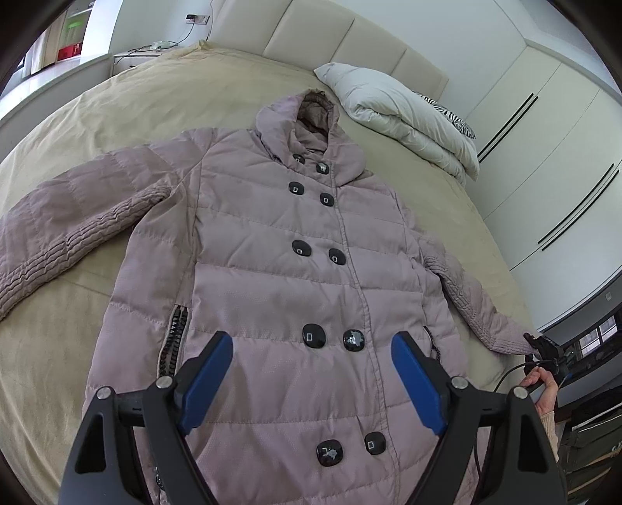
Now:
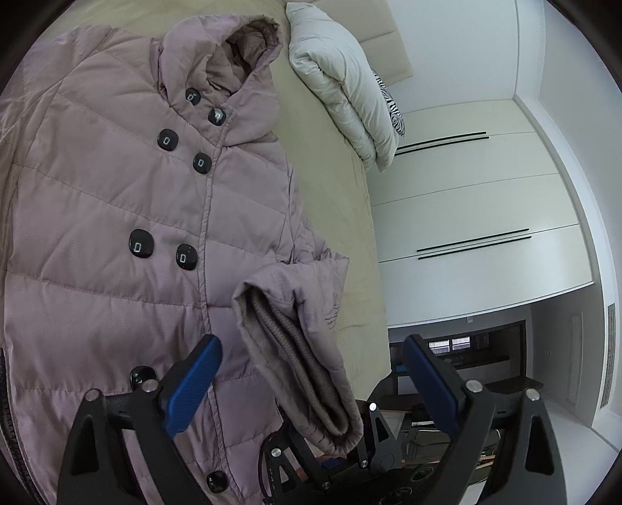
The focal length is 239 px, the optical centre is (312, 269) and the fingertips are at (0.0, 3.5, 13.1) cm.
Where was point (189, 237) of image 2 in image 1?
[335, 244]
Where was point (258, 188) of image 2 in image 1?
[375, 209]
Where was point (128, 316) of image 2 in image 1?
[301, 286]
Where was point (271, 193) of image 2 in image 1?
[385, 211]
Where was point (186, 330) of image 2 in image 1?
[347, 299]
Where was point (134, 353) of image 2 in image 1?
[307, 311]
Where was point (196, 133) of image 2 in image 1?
[314, 181]
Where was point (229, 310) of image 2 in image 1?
[378, 290]
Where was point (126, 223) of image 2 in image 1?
[287, 236]
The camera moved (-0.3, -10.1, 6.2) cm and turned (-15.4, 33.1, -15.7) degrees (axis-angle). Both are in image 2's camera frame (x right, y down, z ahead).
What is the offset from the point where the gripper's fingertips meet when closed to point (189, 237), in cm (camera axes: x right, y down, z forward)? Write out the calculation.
In image 1: (335, 244)
Lens distortion: noticeable, but triangulation still works here
Corrected for the turn = (335, 244) rotated by (15.4, -33.1, 15.7) degrees = (203, 154)
Parallax in y = 154 - 237 = -83 px
Pixels from centre = 154 - 269 = -115 px
Depth = (focal length × move down - pixels from centre × move ahead) / parallax = (239 × (-10.1) - (-115) × 6.2) / (-83) = (-2413.9 - (-713)) / (-83) = -1700.9 / (-83) = 20.5 cm
Right of the camera ≈ -11.7 cm
Down from the camera ≈ -3.1 cm
From the fingertips = (right, down, depth) - fingertips = (-11.7, -3.1, 20.5) - (0.0, 3.5, 13.1) = (-11.7, -6.6, 7.4) cm
Would closing now pinch that exact spot? no
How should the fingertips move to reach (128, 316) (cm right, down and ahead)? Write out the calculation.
In image 1: (301, 286)
Lens distortion: too large to triangulate
Depth ≈ 13.9 cm
Right of the camera ≈ -13.9 cm
Down from the camera ≈ 3.5 cm
From the fingertips = (right, down, depth) - fingertips = (-13.9, 3.5, 13.9) - (0.0, 3.5, 13.1) = (-13.9, 0.0, 0.8) cm
Would closing now pinch that exact spot? no
